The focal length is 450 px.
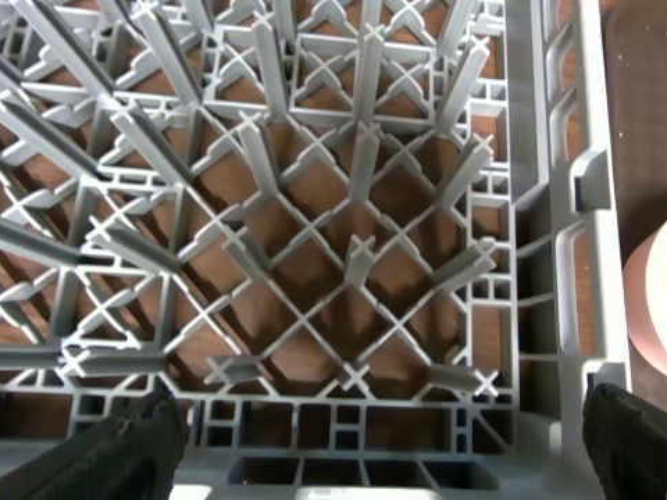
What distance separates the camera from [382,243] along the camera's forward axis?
0.281m

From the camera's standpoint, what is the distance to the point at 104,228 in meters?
0.195

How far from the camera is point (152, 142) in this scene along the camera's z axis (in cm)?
22.9

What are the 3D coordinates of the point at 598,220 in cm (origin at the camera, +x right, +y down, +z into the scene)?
(11.8, -1.3, 18.9)

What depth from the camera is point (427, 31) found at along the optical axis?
1.034ft

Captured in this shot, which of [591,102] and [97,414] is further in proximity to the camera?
[97,414]

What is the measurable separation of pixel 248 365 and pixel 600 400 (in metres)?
0.165

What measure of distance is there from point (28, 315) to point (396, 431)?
221mm

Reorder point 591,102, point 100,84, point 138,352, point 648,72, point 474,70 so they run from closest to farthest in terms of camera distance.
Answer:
point 591,102 < point 474,70 < point 138,352 < point 100,84 < point 648,72

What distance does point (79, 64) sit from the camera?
26.6cm

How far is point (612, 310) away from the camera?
6.99 inches

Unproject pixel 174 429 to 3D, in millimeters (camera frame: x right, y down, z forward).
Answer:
(-33, 37, 97)

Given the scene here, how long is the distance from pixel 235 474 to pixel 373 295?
12.0cm

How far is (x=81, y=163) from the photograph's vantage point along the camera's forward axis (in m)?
0.269

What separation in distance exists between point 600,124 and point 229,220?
20.8 cm

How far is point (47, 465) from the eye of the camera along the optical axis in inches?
2.61

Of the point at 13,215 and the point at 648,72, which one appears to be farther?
the point at 648,72
